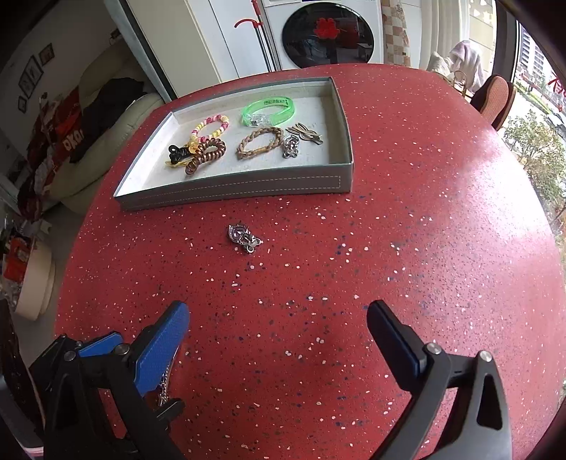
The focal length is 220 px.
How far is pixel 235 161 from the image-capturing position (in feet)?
0.774

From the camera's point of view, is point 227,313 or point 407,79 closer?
point 227,313

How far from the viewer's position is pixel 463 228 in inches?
5.67

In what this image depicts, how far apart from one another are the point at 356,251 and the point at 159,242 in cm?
19.5

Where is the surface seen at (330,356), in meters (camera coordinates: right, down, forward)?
(0.036, 0.078, 0.131)

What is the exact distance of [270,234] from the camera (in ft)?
0.607

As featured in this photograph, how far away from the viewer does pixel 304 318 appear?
0.483 ft

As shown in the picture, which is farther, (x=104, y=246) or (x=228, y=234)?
(x=104, y=246)

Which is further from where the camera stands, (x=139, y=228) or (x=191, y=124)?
(x=191, y=124)

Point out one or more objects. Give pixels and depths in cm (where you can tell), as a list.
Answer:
- chair (496, 99)
- tray (232, 189): 19.9 cm
- braided bracelet (260, 142)
- brown coil hair tie (205, 152)
- white washing machine (325, 32)
- green bangle (268, 109)

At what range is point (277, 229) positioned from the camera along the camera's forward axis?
7.33 inches

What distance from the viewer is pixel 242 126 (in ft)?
0.888

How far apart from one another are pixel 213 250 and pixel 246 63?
4.209 ft

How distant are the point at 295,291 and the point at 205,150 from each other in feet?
0.722

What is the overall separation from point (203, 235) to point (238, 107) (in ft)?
0.792

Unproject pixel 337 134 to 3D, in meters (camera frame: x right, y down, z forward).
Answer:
(0.069, -0.123, 0.220)

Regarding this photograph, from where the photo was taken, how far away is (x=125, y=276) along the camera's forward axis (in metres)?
0.204

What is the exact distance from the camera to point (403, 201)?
0.561ft
